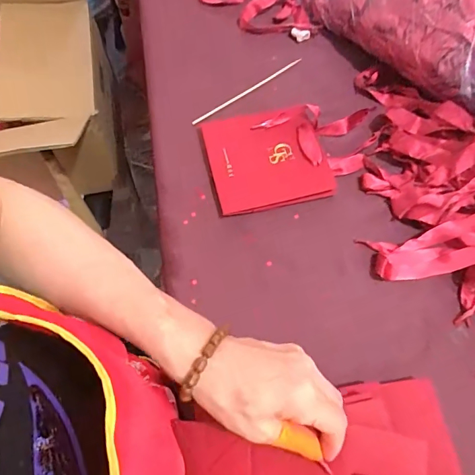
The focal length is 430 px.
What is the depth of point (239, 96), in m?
0.598
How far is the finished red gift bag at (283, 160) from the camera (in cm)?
53.3
